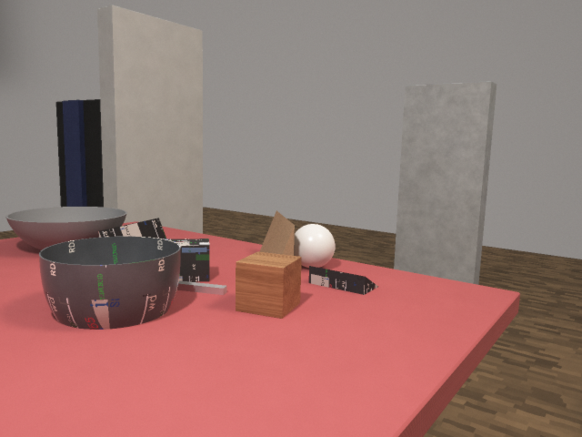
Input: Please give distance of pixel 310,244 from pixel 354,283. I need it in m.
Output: 0.108 metres
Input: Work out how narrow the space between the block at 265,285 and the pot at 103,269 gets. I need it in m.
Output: 0.061 metres
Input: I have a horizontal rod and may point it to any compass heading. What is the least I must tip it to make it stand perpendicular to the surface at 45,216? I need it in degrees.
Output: 24 deg
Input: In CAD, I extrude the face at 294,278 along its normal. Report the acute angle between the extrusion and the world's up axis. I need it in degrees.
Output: 90 deg
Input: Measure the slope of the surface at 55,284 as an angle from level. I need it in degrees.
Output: 86 deg
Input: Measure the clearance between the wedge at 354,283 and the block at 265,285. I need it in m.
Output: 0.077 metres
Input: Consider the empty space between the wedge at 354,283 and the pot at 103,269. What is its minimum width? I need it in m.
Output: 0.179 metres
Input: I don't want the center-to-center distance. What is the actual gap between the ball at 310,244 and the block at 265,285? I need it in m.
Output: 0.131 metres
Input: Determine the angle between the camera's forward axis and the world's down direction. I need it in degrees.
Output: 81 deg
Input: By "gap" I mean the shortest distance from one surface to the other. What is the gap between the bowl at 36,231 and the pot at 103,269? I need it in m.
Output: 0.180 metres
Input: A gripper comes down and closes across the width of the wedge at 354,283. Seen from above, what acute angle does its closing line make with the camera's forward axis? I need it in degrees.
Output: 34 deg
